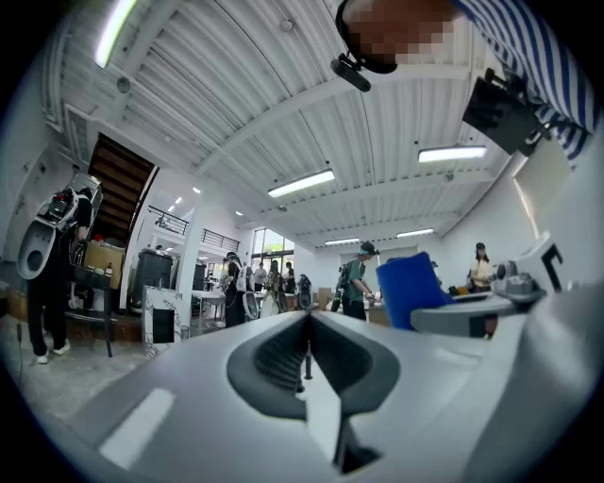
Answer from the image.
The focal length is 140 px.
Q1. I want to know how far the white ribbed ceiling at (282, 112) is from the camera. Give it in meters. Round it.
A1. The white ribbed ceiling at (282, 112) sits about 1.3 metres away.

Q2. Which is further into the scene, point (350, 216) or point (323, 202)?
A2. Point (350, 216) lies farther out.

Q3. What's the distance to point (260, 174) from the camera position? Give it in meters. Round it.
A3. That's 2.4 metres.

Q4. Can you tell how far point (420, 216) is from the camera? Give it in meters. Round it.
A4. Depth: 3.6 metres.

